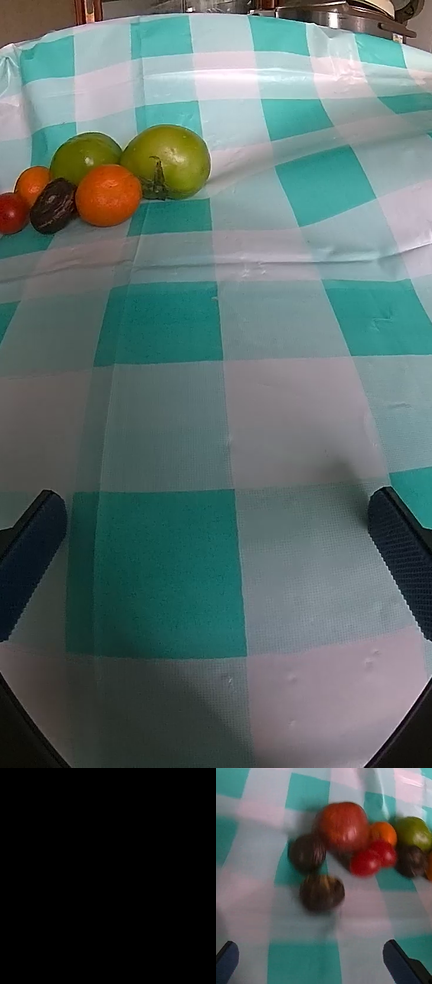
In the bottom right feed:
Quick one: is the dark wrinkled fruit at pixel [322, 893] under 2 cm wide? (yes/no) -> no
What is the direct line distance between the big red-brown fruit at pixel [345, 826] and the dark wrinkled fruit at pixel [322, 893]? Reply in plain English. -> The distance separating the big red-brown fruit at pixel [345, 826] and the dark wrinkled fruit at pixel [322, 893] is roughly 7.0 cm.
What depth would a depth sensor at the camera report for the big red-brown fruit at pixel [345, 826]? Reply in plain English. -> The z-distance from the camera to the big red-brown fruit at pixel [345, 826] is 16.0 cm.
